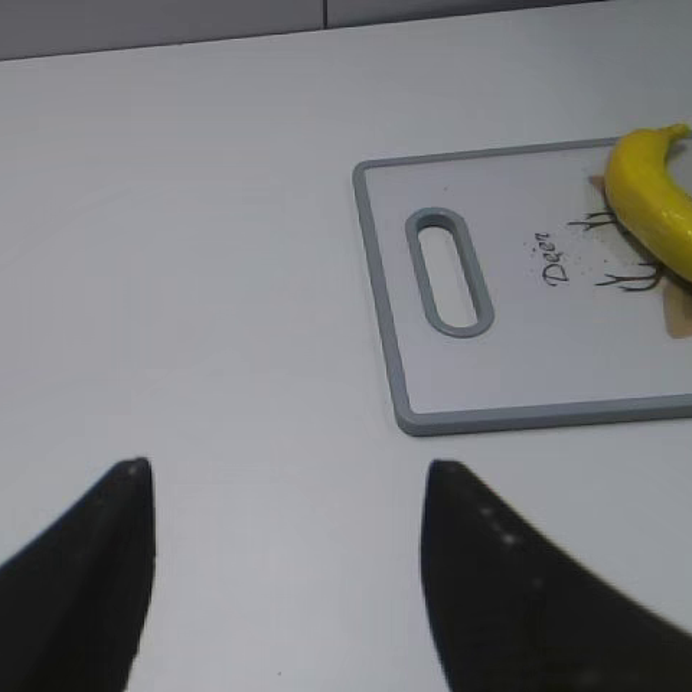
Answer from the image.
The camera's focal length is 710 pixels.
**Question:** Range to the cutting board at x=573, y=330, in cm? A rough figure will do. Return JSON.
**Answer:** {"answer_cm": 41}

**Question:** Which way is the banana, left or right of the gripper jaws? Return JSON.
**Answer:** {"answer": "right"}

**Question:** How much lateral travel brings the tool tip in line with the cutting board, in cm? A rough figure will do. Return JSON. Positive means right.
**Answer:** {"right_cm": 17}

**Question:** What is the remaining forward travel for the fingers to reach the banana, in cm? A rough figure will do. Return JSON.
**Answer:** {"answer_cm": 30}

